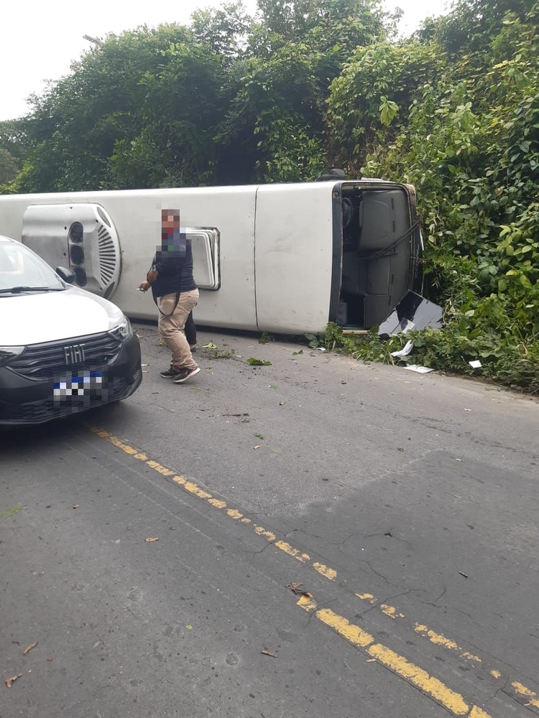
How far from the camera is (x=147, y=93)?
1692 centimetres

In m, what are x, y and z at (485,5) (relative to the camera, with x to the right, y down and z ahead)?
(4.49, -7.37, 12.58)

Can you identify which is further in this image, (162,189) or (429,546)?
(162,189)

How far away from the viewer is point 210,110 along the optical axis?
51.8ft

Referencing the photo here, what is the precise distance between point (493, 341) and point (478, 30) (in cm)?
875

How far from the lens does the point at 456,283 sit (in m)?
8.70

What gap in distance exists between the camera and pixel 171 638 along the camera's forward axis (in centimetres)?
279

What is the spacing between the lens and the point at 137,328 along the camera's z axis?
10.2 m

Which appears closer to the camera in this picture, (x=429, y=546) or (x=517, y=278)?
(x=429, y=546)

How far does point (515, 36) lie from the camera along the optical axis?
11289 millimetres

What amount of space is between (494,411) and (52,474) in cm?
421

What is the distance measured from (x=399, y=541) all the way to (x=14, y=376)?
300 centimetres

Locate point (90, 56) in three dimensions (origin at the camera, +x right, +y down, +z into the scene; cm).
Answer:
(-583, -989, 1973)

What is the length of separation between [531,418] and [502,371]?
4.06ft

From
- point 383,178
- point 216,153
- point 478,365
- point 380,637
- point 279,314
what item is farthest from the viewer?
point 216,153

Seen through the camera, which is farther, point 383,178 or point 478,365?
point 383,178

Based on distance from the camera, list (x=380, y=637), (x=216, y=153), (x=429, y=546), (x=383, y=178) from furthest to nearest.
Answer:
(x=216, y=153) > (x=383, y=178) > (x=429, y=546) > (x=380, y=637)

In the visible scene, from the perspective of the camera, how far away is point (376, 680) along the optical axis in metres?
2.57

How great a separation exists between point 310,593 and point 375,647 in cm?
47

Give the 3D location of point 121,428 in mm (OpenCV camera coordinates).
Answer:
(-1319, 619, 5398)

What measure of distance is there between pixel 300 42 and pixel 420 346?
10.8m

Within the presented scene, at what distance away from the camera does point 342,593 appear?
10.2ft

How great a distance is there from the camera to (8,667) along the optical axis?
2.63 meters
